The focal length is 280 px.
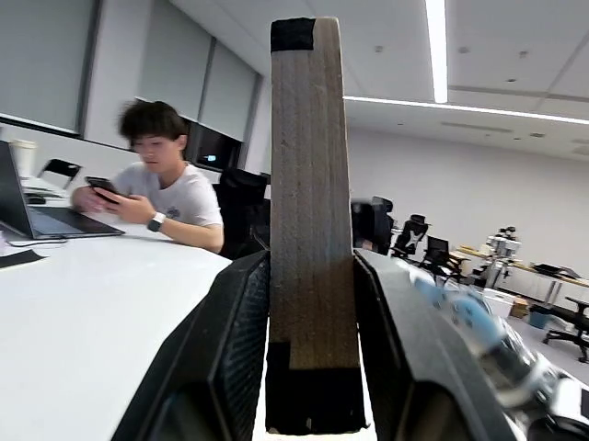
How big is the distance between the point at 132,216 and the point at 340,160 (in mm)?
973

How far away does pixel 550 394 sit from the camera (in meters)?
0.260

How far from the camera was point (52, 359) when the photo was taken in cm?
36.5

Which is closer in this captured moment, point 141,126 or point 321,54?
point 321,54

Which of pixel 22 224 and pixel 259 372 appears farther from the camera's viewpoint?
pixel 22 224

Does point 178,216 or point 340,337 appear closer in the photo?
point 340,337

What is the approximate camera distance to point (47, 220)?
824mm

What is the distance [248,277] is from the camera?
75 mm

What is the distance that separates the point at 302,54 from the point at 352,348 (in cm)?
11.1

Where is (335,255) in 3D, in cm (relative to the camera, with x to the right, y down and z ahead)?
(1.1, 0.6, 9.4)

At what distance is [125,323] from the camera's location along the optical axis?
477mm

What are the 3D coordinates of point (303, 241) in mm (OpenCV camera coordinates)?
(0, 1, 95)

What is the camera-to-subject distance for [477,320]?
0.260 meters

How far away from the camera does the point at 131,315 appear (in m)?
0.505

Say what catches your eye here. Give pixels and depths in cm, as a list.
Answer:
- leg [311, 185]: 10.0 cm

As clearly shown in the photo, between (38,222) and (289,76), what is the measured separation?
102.1 centimetres

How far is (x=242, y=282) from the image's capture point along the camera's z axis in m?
0.073

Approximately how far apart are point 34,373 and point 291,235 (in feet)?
1.438
